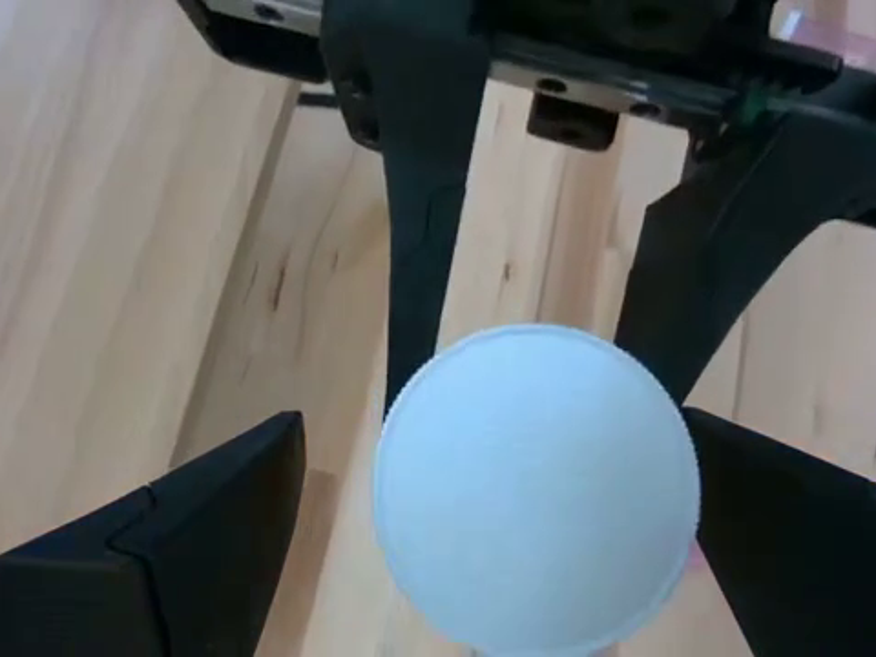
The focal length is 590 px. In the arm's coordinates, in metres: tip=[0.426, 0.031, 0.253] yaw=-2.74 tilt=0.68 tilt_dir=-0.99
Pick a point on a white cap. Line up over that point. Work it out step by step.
White cap: pixel (539, 486)
Going straight down, the gripper lands at: (485, 437)
Error right in the image: about 0.008 m
Error up in the image: about -0.011 m
Image right, in the arm's axes = (cos(yaw), sin(yaw)) = (cos(-2.74), sin(-2.74)) = (-0.920, -0.391)
Image up, in the arm's axes = (-sin(yaw), cos(yaw)) = (0.391, -0.920)
Move = error right * image right + error up * image up = 0.008 * (-0.920, -0.391) + (-0.011) * (0.391, -0.920) = (-0.012, 0.007) m
Goal = tip + move = (0.426, 0.031) + (-0.012, 0.007) = (0.414, 0.038) m
Length of the move = sqrt((-0.012)^2 + 0.007^2) = 0.014 m
Lined up already (within 0.02 m)? 0.014 < 0.02, so yes
